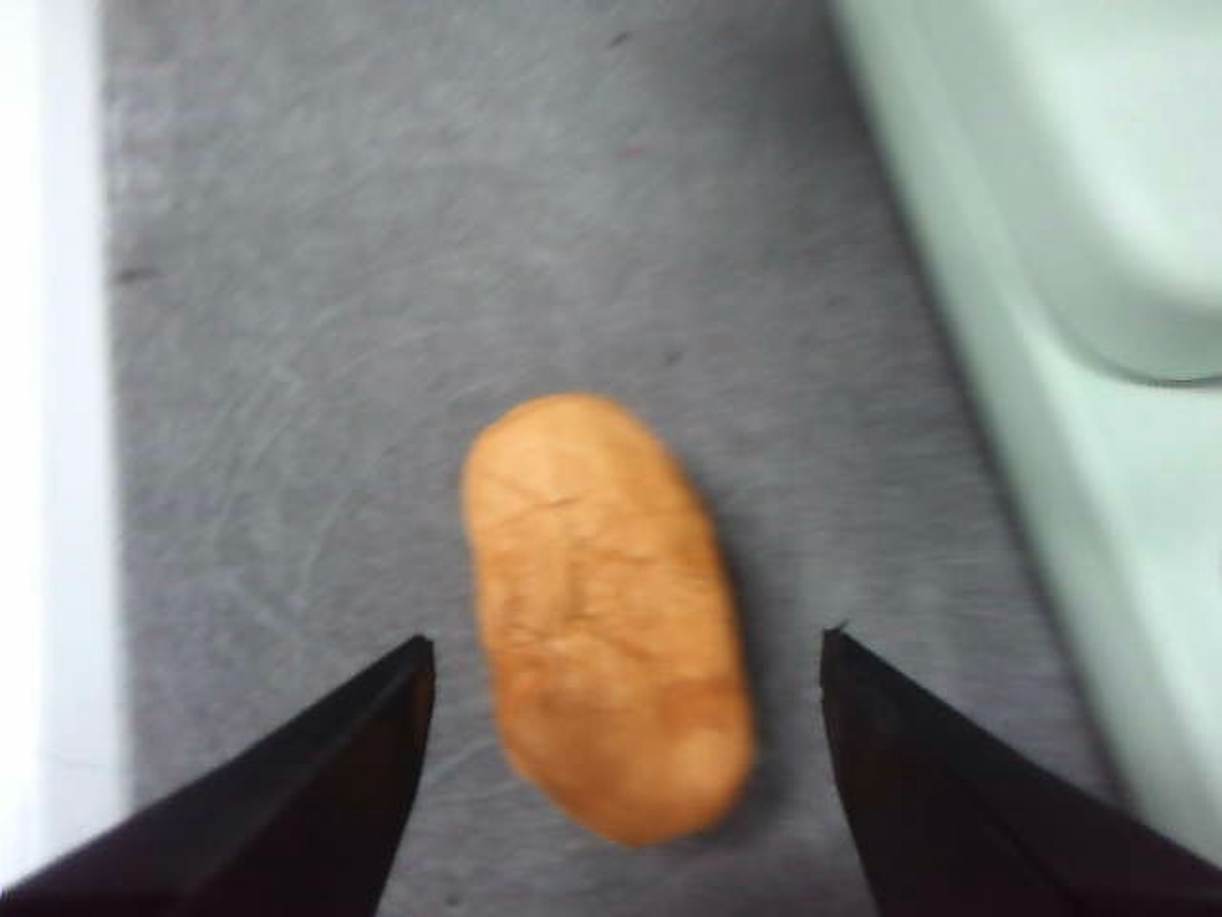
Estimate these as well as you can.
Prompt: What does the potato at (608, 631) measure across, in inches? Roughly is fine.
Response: 2 inches

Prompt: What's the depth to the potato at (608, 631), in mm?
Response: 166 millimeters

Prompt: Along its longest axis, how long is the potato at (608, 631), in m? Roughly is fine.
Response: 0.09 meters

